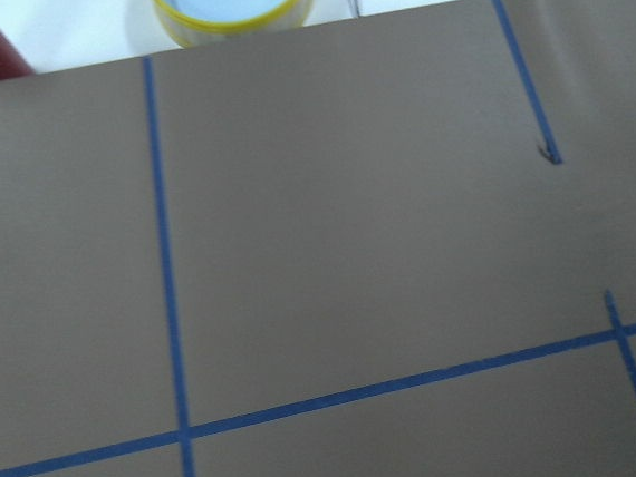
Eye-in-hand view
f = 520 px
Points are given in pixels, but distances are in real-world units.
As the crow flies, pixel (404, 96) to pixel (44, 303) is forty-one centimetres.
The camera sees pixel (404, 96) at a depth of fifty-five centimetres.
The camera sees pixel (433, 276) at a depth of forty-nine centimetres.
